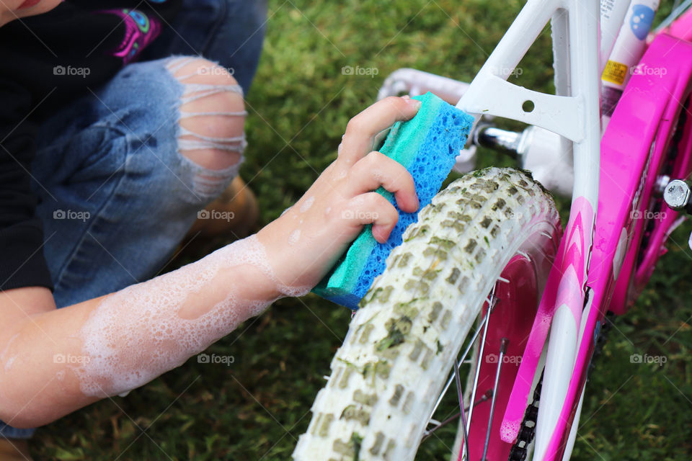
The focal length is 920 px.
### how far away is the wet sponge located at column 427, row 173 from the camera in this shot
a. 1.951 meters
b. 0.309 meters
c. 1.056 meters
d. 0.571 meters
d

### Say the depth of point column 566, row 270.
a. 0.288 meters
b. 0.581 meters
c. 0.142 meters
b

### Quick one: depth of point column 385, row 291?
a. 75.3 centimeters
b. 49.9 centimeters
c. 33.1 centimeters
b

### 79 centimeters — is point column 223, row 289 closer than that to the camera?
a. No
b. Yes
b

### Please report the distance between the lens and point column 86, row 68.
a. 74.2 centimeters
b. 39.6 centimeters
a

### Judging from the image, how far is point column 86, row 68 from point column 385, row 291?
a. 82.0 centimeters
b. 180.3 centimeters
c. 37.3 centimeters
c

